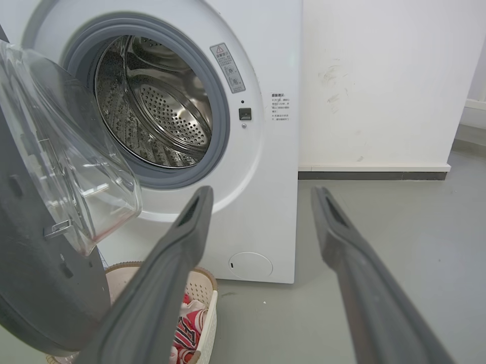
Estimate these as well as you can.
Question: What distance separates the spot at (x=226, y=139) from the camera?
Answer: 49.7 cm.

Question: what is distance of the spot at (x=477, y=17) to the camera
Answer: 76.8 cm.

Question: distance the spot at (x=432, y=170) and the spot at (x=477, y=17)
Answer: 58.5 cm.

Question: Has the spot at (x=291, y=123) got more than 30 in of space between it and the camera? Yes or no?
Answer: No.

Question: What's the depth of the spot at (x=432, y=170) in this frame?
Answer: 103.4 cm.

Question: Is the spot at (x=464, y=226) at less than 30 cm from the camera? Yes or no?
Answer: No.

